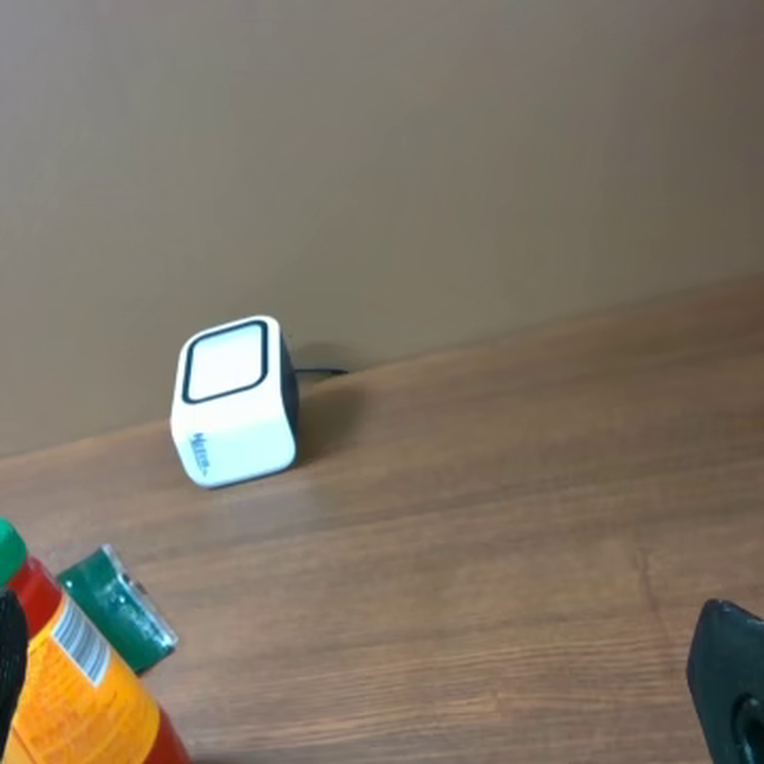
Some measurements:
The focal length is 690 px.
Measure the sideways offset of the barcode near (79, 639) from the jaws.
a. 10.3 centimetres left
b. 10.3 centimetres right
a
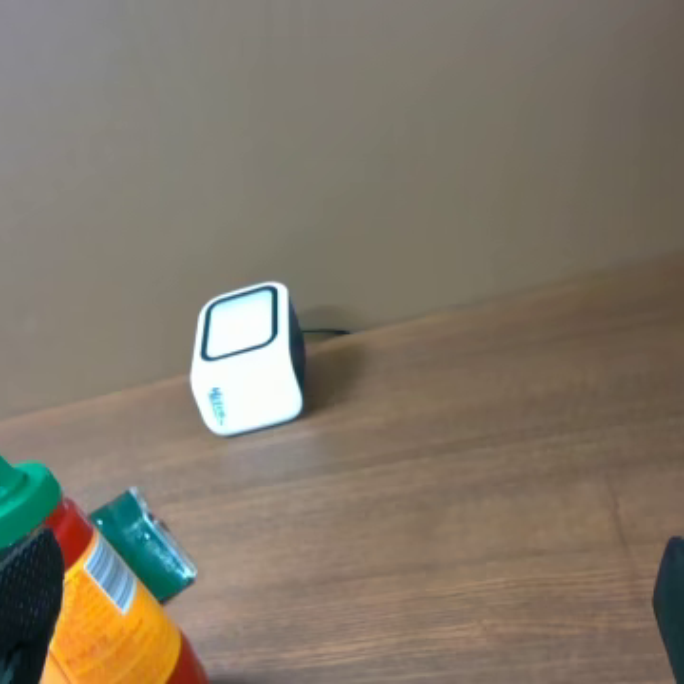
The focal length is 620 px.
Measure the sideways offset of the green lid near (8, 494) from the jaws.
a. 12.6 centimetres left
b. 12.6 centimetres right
a
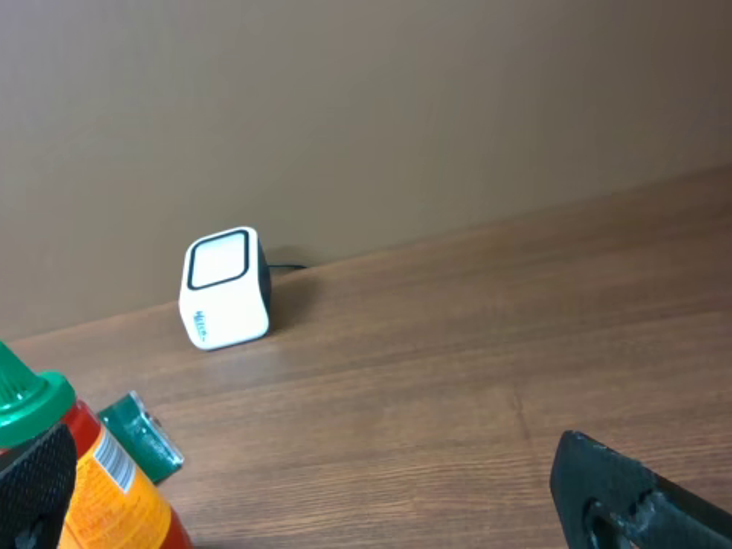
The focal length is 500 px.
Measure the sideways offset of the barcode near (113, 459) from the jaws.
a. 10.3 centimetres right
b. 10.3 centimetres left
b
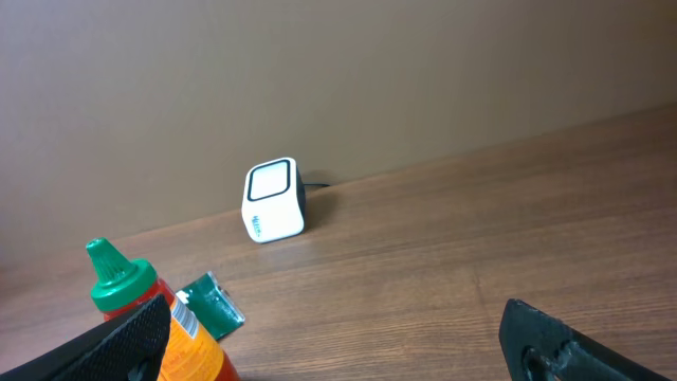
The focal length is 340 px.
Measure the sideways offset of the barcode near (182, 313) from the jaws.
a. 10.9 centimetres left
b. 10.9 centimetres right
a
